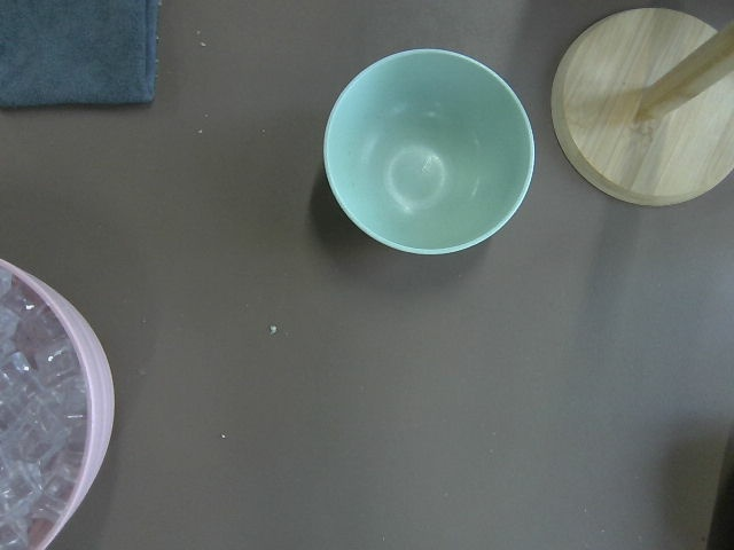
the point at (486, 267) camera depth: 15.3 in
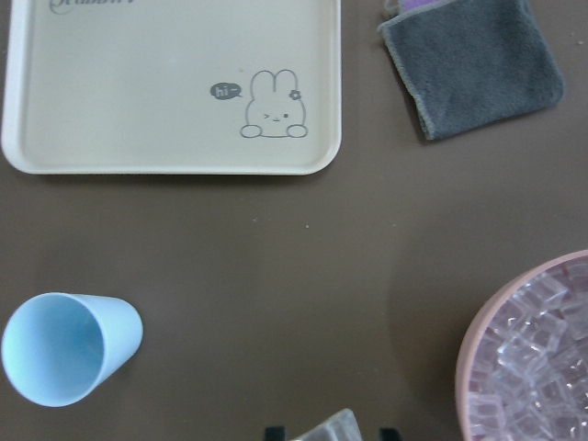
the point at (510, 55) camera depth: 14.3 in
